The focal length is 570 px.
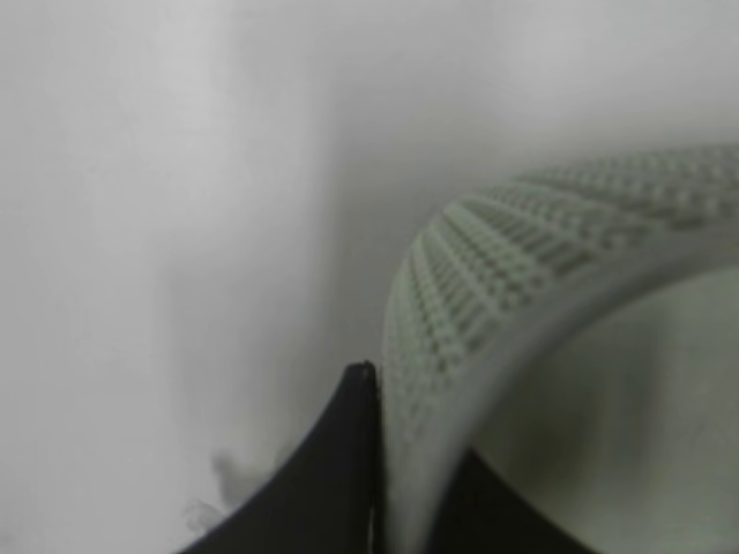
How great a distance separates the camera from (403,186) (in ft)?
0.579

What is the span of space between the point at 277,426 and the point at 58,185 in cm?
10.5

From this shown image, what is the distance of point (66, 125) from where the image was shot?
0.162 meters

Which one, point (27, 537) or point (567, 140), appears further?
point (27, 537)

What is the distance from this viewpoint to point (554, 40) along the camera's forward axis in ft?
0.549

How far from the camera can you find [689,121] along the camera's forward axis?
6.95 inches

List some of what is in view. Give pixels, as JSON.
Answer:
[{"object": "perforated wall", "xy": [520, 255]}]

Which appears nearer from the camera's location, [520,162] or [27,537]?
[520,162]

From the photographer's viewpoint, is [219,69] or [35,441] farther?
[35,441]

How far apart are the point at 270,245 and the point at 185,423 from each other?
7.1 centimetres

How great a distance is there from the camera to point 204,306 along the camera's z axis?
0.184 m

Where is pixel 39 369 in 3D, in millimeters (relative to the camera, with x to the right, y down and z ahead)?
(-107, 36, 185)

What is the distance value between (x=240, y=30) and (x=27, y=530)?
0.622ft

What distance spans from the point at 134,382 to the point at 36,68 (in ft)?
0.327

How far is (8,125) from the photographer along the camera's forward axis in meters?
0.160

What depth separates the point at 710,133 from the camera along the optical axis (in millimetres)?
178

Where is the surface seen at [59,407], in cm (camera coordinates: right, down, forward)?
(-10.3, 5.0, 19.1)

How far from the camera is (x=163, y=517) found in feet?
0.684
